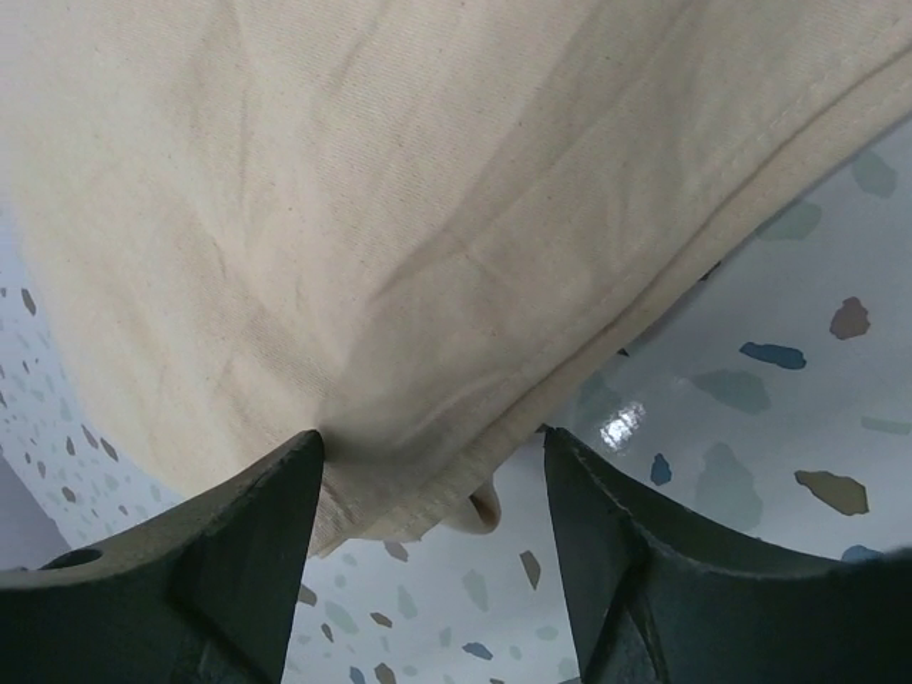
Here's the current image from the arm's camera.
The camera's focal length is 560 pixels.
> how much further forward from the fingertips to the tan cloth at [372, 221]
That'd be 1.0 in.
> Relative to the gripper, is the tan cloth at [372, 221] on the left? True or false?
True
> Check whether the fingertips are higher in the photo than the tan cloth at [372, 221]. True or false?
False.
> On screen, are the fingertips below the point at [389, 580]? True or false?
False.
